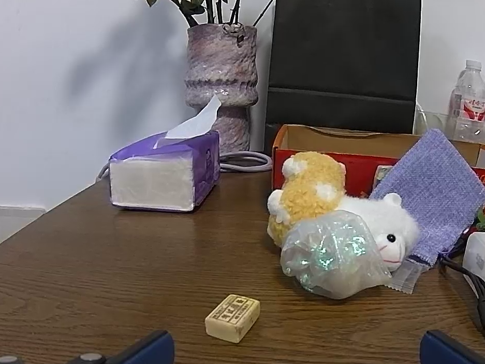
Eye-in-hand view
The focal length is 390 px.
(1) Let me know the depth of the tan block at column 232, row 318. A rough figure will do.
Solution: 22 centimeters
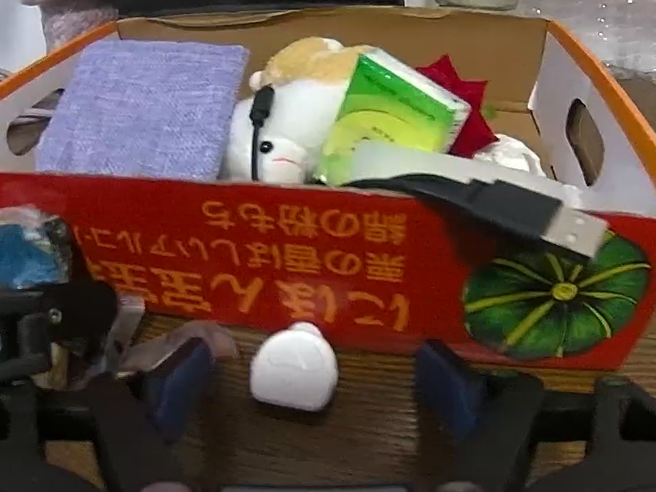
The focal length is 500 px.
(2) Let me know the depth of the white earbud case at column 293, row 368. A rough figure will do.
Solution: 16 centimeters
